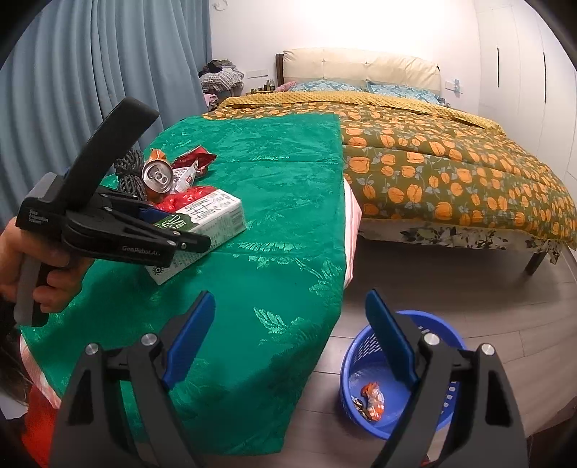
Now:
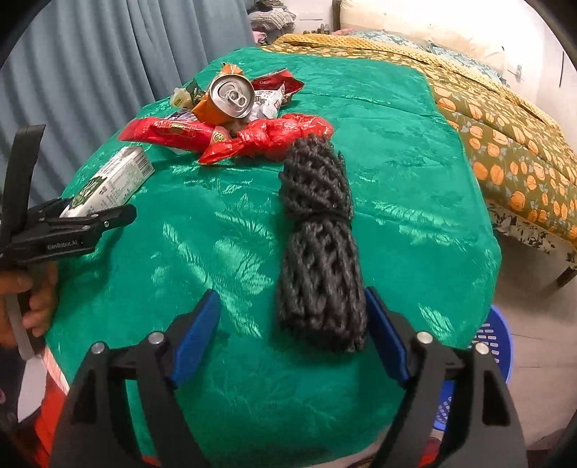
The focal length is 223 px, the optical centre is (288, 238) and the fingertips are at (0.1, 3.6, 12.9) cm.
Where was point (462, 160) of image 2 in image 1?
[337, 193]
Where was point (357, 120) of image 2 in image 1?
[253, 180]
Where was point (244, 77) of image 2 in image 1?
[166, 160]
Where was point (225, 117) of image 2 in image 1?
[154, 193]
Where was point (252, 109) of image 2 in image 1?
[172, 184]
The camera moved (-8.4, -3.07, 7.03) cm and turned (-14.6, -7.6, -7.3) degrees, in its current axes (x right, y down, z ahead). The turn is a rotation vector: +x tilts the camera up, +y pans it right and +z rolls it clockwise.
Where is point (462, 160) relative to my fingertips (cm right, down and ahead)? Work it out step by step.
Same point in image 1: (337, 193)
Lens distortion: too large to triangulate
Depth by eye ≈ 18.3 cm
Right of the camera ≈ 19.7 cm
Down from the camera ≈ -8.8 cm
From the fingertips = (right, down, depth) − fingertips = (19.7, -8.8, 18.3) − (0.1, 3.6, 12.9) = (19.6, -12.4, 5.4) cm
Between the fingers? no
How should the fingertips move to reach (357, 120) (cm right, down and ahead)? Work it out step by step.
Same point in image 1: (253, 180)
Lens distortion: too large to triangulate
Depth by eye ≈ 24.5 cm
Right of the camera ≈ 8.7 cm
Down from the camera ≈ -15.0 cm
From the fingertips = (right, down, depth) − fingertips = (8.7, -15.0, 24.5) − (0.1, 3.6, 12.9) = (8.6, -18.6, 11.6) cm
Between the fingers? no
